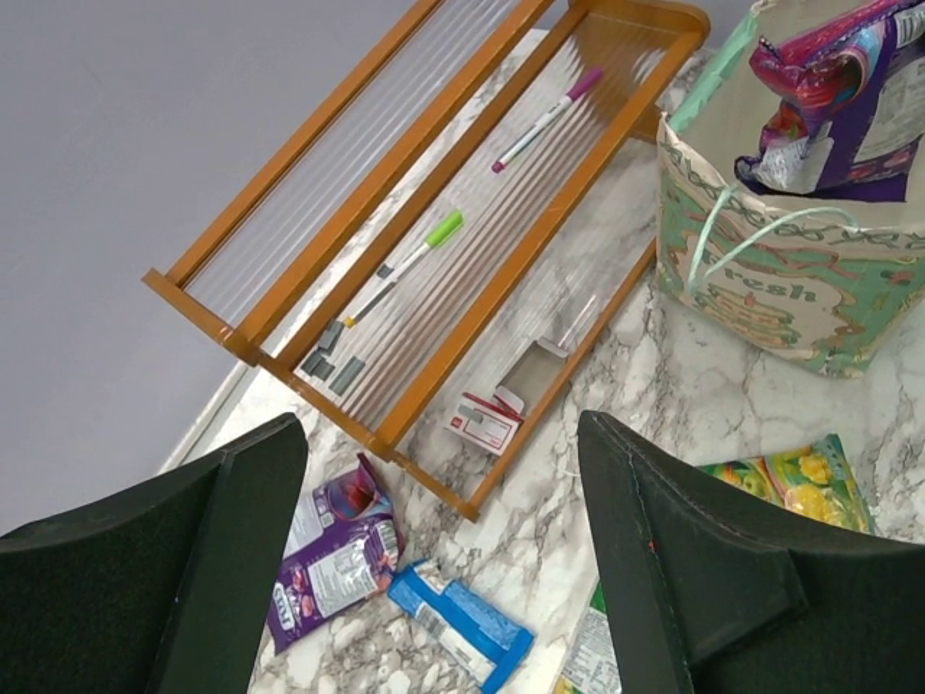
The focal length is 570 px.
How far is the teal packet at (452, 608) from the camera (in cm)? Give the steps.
True span ≈ 12.4 cm
Endpoints: (410, 566), (513, 669)
Span in the image = sqrt((513 - 410)^2 + (669 - 566)^2) = 146 px
Distance from the camera = focal length * true span / span in the image = 570 * 12.4 / 146 = 48.4 cm
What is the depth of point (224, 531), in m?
0.099
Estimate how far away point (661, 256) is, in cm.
50.9
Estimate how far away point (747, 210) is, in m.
0.328
